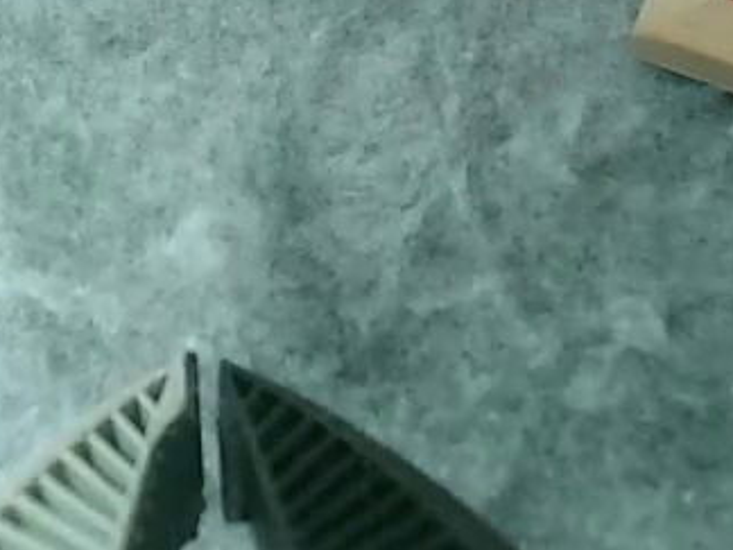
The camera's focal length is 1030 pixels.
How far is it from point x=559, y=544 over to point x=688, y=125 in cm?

6 cm.

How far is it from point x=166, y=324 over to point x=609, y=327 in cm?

6 cm.

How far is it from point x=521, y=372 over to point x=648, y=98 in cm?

4 cm.

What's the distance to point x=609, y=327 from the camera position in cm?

14 cm.

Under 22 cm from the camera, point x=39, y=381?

Yes.

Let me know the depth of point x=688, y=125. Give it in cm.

14 cm.

